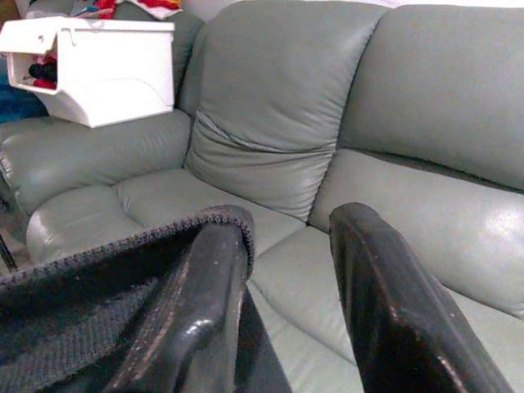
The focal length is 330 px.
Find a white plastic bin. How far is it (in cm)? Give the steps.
Pixel: (115, 63)
Opposite edges: (86, 124), (87, 19)
Size in pixels = sqrt((87 - 86)**2 + (124 - 19)**2) = 105 px
True size ~ 27.0 cm
Depth = focal length * true size / size in pixels = 330 * 27.0 / 105 = 84.9 cm
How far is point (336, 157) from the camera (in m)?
0.880
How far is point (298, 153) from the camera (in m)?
0.893
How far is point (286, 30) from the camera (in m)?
0.837
